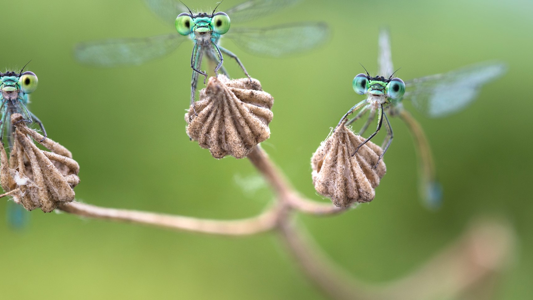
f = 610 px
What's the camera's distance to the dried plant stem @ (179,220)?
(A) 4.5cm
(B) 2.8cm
A
